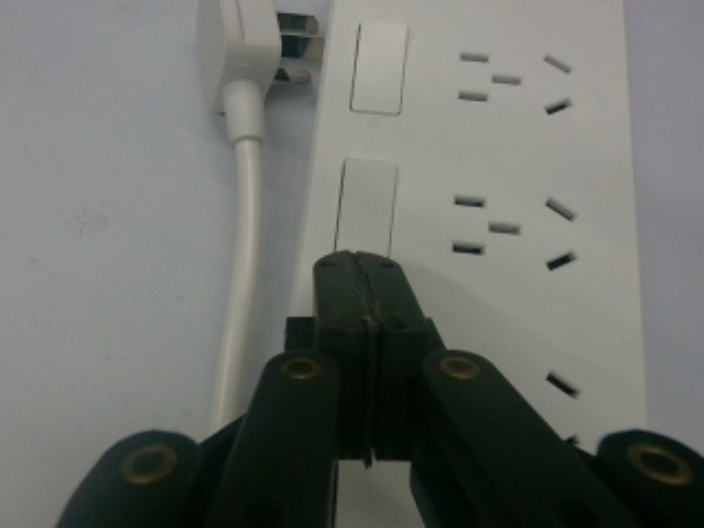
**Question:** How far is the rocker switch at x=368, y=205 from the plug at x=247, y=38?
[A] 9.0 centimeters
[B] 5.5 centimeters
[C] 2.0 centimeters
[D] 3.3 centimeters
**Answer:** B

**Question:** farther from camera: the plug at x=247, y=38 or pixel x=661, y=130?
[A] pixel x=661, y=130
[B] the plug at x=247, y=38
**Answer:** A

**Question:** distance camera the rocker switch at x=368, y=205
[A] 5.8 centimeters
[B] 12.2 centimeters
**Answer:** B

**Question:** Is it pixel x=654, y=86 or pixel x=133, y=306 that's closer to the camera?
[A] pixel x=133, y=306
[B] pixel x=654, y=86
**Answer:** A

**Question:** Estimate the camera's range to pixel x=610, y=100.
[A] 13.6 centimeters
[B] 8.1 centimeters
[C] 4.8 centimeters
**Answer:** A

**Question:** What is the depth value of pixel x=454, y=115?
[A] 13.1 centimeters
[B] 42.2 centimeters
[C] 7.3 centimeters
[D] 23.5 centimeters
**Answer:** A

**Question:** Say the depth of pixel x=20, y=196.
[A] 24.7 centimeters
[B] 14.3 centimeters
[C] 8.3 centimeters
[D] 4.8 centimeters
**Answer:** B

